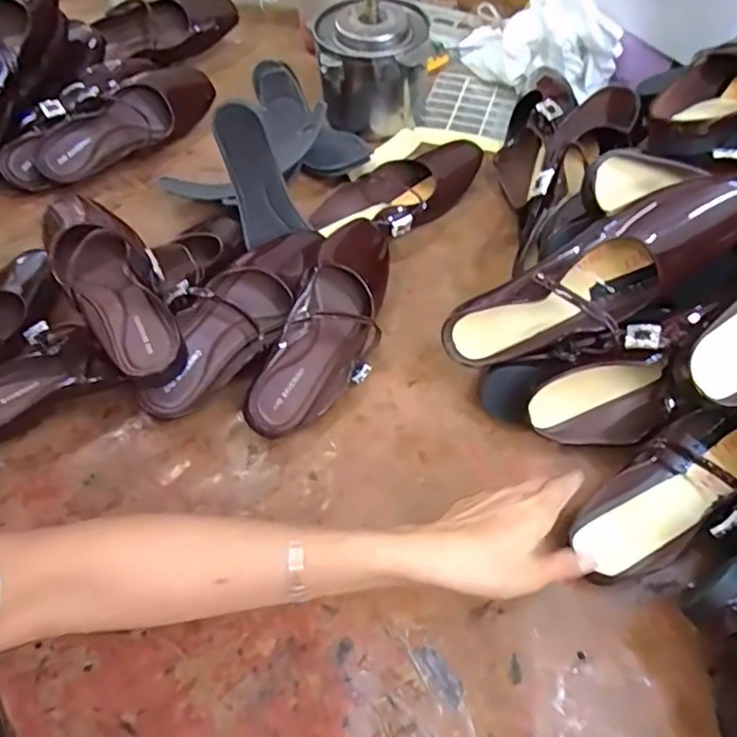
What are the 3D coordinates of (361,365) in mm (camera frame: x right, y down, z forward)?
(-7, -2, 557)

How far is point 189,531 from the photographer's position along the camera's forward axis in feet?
1.114

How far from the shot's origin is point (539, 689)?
0.396 meters

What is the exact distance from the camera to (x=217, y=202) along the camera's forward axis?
696 mm

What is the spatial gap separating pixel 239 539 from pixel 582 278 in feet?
1.124

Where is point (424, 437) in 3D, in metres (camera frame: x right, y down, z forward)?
(0.051, 0.064, 0.524)

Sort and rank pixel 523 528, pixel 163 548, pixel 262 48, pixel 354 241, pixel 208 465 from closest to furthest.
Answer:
pixel 163 548, pixel 523 528, pixel 208 465, pixel 354 241, pixel 262 48

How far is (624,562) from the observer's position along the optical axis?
1.424 ft

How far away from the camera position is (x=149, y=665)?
1.384 ft

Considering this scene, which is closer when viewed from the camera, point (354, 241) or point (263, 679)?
point (263, 679)

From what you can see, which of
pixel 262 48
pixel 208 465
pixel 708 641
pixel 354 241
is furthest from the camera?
pixel 262 48

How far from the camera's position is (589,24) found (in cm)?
72.2

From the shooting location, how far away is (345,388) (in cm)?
54.6

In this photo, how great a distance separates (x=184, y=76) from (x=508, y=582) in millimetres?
776

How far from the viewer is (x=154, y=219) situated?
729 mm

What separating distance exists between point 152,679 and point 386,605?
181 mm

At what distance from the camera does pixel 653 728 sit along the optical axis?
38.1 centimetres

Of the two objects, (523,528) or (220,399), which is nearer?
(523,528)

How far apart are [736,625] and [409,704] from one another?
0.220 meters

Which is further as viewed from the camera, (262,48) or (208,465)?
(262,48)

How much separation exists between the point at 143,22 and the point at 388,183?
466 millimetres

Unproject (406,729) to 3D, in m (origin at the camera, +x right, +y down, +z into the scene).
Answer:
(0.027, 0.252, 0.388)

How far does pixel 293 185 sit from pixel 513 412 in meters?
0.430
